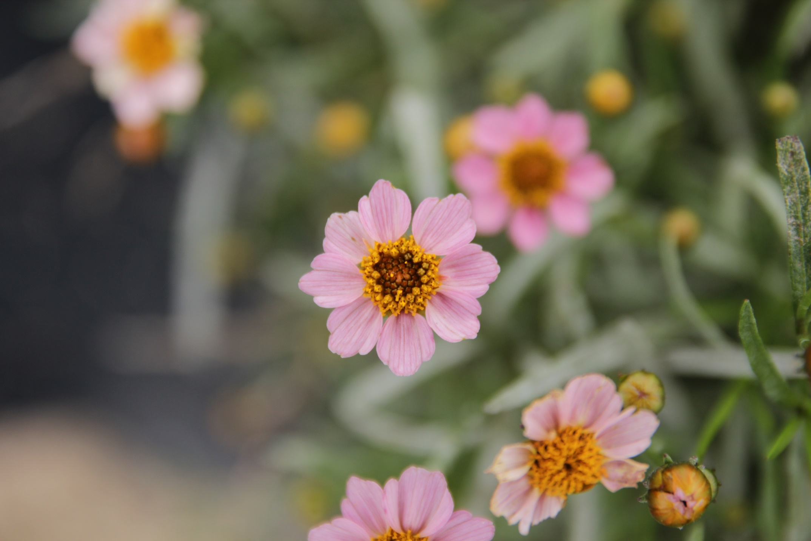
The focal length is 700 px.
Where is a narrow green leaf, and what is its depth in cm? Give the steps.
Location: (762, 360)
Edge pixels: (740, 307), (784, 405)
Size in the image = sqrt((784 - 740)^2 + (405 - 307)^2) = 107 px
True size: about 1.6 cm
Depth = focal length * true size / size in the image = 700 * 1.6 / 107 = 10.5 cm
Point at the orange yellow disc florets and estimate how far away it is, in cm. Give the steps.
Location: (400, 276)
Edge pixels: (361, 261), (435, 290)
Size in the image = sqrt((435 - 361)^2 + (290 - 261)^2) = 79 px
True size: about 1.2 cm
Depth = focal length * true size / size in the image = 700 * 1.2 / 79 = 10.6 cm
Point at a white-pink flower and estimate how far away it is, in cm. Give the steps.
Location: (401, 277)
Edge pixels: (327, 326), (475, 225)
Size in the image = sqrt((475 - 327)^2 + (326 - 225)^2) = 179 px
True size: about 2.7 cm
Depth = focal length * true size / size in the image = 700 * 2.7 / 179 = 10.6 cm
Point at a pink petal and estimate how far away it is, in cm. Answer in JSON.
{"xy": [332, 280], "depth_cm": 10.5}
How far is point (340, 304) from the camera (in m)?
0.10
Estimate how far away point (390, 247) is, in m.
0.11
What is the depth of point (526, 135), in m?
0.14
